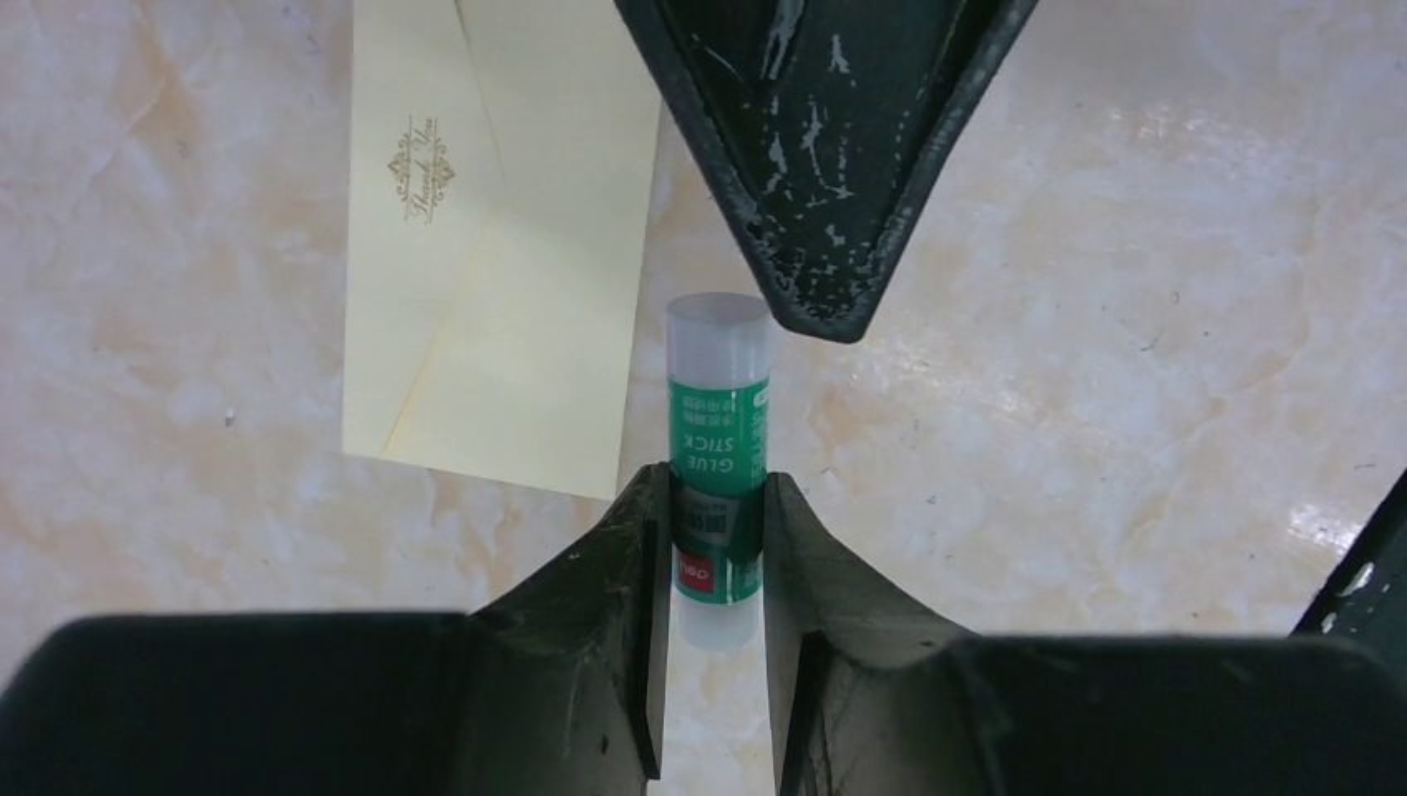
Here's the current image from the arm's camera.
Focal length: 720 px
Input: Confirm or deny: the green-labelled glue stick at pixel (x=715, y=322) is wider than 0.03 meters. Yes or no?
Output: no
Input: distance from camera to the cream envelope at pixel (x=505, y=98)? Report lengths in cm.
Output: ~24.3 centimeters
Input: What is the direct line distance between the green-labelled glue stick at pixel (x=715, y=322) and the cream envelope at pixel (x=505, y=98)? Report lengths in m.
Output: ~0.167 meters
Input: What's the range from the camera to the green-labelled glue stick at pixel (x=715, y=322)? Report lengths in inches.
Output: ~4.8 inches
